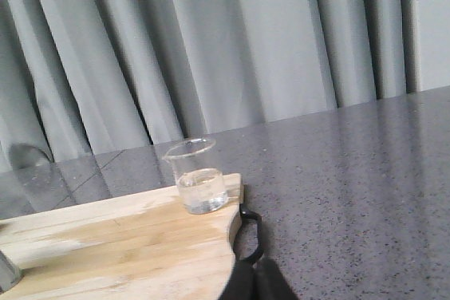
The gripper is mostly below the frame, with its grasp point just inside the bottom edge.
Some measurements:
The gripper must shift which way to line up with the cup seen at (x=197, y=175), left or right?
left
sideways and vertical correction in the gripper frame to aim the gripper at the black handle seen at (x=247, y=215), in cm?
left: 0.7 / down: 8.3
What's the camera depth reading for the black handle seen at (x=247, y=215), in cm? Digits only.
35.9
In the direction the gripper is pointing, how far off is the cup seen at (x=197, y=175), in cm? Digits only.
23.7
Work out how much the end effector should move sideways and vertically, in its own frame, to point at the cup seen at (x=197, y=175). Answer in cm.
left: 5.3 / down: 4.7
